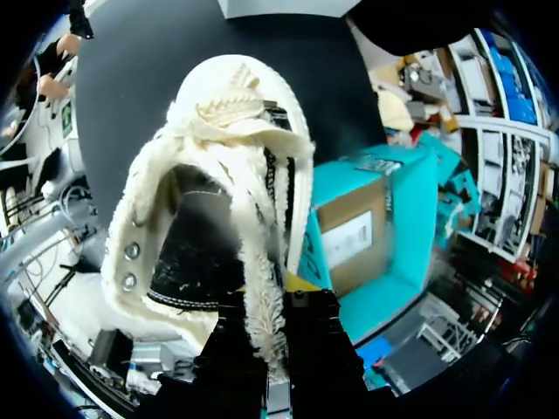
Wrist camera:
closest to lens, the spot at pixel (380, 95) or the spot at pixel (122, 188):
the spot at pixel (122, 188)
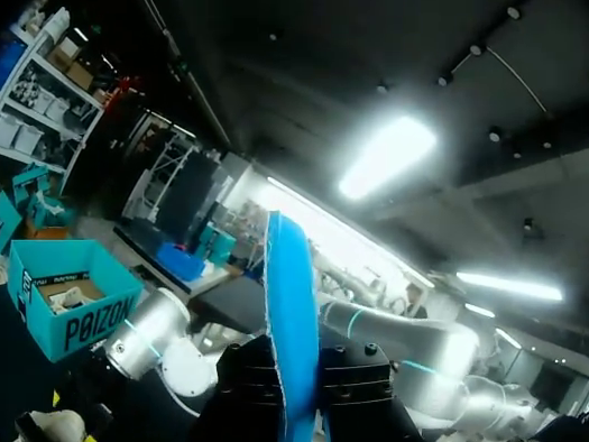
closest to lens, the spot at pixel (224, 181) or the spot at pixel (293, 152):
the spot at pixel (224, 181)
